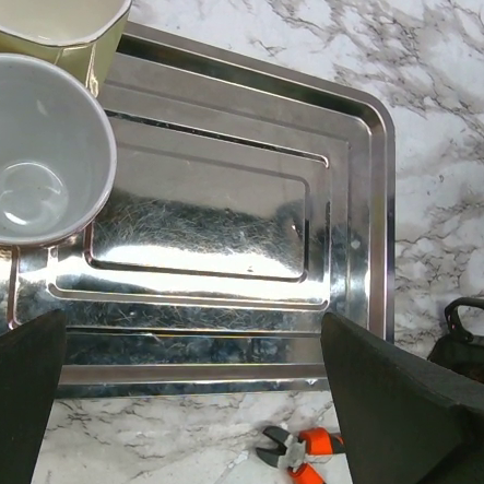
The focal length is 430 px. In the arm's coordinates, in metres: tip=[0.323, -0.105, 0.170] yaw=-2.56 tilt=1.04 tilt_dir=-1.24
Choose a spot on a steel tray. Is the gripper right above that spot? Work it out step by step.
Steel tray: pixel (244, 224)
Going straight down, the gripper lands at: (112, 320)
Gap right in the picture ≈ 0.100 m
Gap up in the picture ≈ 0.073 m
Picture right, in the arm's axes = (cos(yaw), sin(yaw)) = (cos(-2.56), sin(-2.56)) = (-0.836, -0.549)
Picture up, in the arm's axes = (-sin(yaw), cos(yaw)) = (0.549, -0.836)
Move = gap right × picture right + gap up × picture up = 0.100 × (-0.836, -0.549) + 0.073 × (0.549, -0.836) = (-0.044, -0.116) m
Target = tip + move = (0.323, -0.105) + (-0.044, -0.116) = (0.279, -0.221) m
Length of the move = √((-0.044)² + (-0.116)²) = 0.124 m
Lined up (within 0.02 m)? 0.124 ≥ 0.02, so no
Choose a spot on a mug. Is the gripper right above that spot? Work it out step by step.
Mug: pixel (10, 142)
Going straight down, the gripper lands at: (112, 320)
Gap right in the picture ≈ -0.067 m
Gap up in the picture ≈ 0.099 m
Picture right, in the arm's axes = (cos(yaw), sin(yaw)) = (cos(-2.56), sin(-2.56)) = (-0.836, -0.549)
Picture up, in the arm's axes = (-sin(yaw), cos(yaw)) = (0.549, -0.836)
Move = gap right × picture right + gap up × picture up = -0.067 × (-0.836, -0.549) + 0.099 × (0.549, -0.836) = (0.110, -0.046) m
Target = tip + move = (0.323, -0.105) + (0.110, -0.046) = (0.433, -0.151) m
Length of the move = √(0.110² + (-0.046)²) = 0.119 m
Lined up (within 0.02 m)? 0.119 ≥ 0.02, so no
